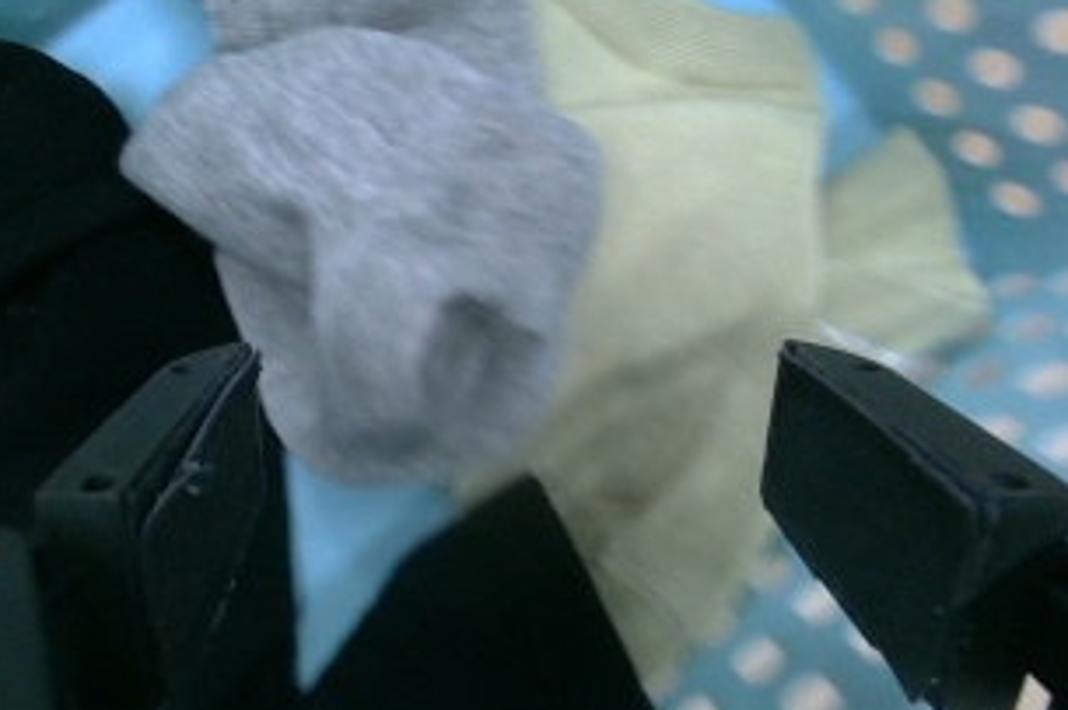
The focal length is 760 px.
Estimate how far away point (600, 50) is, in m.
0.179
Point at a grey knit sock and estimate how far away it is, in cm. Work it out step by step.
Pixel: (362, 148)
Opposite edges: (159, 201), (597, 201)
Size in the image = 597 - 159 = 438 px
True size ≈ 8.9 cm
Distance = focal length × true size / size in the image = 760 × 8.9 / 438 = 15.4 cm
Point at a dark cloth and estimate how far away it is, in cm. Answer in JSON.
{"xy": [12, 288], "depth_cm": 15.1}
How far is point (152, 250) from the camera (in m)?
0.156
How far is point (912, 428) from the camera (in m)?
0.076
